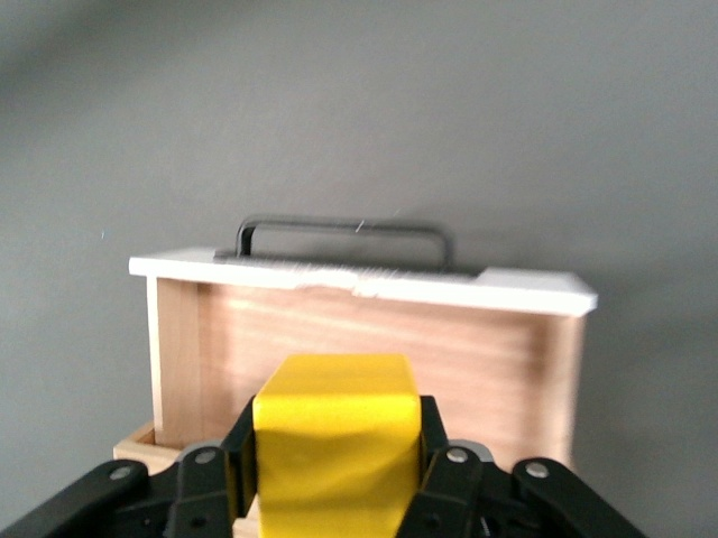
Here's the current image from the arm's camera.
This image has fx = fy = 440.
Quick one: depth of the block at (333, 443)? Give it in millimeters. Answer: Approximately 130 mm.
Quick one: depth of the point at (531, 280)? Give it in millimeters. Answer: Approximately 305 mm.
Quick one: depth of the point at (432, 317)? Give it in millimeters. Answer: Approximately 334 mm.
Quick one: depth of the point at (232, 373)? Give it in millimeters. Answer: Approximately 386 mm.
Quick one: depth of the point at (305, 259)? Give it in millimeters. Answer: Approximately 479 mm.
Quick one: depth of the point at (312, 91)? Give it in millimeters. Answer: Approximately 442 mm.
